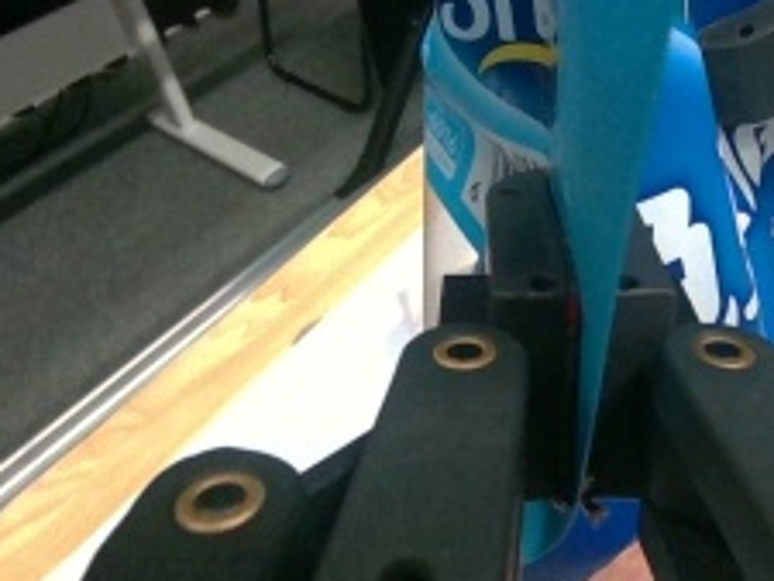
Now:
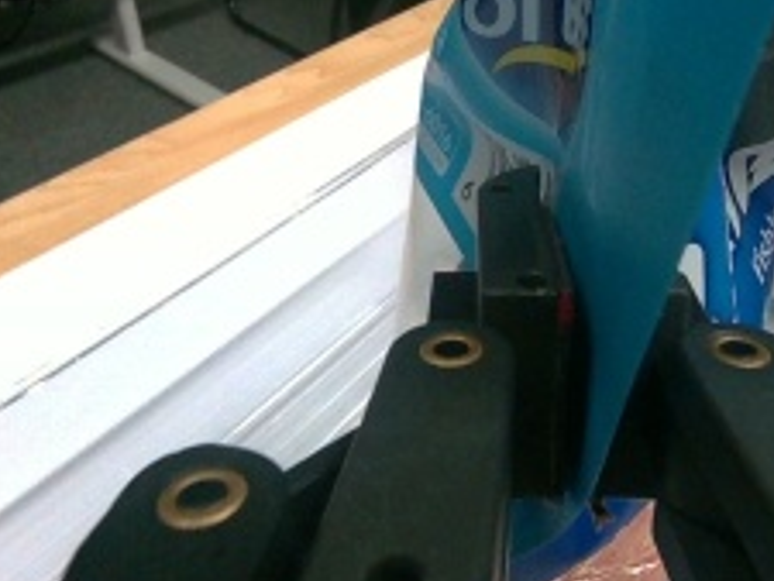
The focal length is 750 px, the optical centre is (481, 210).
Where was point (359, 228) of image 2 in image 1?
hidden
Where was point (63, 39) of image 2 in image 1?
[122, 117]
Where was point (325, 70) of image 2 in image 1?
[287, 291]
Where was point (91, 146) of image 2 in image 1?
[156, 229]
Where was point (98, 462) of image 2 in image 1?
out of view
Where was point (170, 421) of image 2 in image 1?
out of view
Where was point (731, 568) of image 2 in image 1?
on the gripper
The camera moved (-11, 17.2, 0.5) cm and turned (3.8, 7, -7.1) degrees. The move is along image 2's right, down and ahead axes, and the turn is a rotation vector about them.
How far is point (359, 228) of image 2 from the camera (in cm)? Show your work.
In image 1: hidden, so can't triangulate
Depth by eye ≈ 36.2 cm
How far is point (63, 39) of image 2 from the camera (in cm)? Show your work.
In image 1: (122, 117)
Lens distortion: small
With the camera's turn undone = (122, 117) rotated by (-3.8, -7, 7.1) degrees = (18, 110)
Disparity in y = 110 - 39 = 71 px
Pixels from centre = 110 - 210 = -100 px
Depth = (focal length * move down - pixels from centre * move ahead) / disparity = (750 * 17.2 - (-100) * 0.5) / 71 = (12900 - (-50)) / 71 = 12950 / 71 = 182.4 cm
